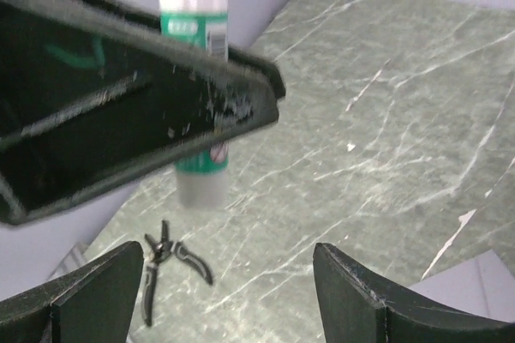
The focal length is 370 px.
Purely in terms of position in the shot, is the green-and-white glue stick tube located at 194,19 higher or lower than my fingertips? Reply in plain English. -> In the shot, the green-and-white glue stick tube located at 194,19 appears higher than the fingertips.
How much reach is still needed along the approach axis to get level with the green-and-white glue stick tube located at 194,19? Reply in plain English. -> Projected onto the approach axis, the distance from the fingertips to the green-and-white glue stick tube located at 194,19 comes to 0.02 meters.
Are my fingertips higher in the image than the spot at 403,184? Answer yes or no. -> No.
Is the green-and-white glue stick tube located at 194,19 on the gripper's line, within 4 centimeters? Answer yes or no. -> no
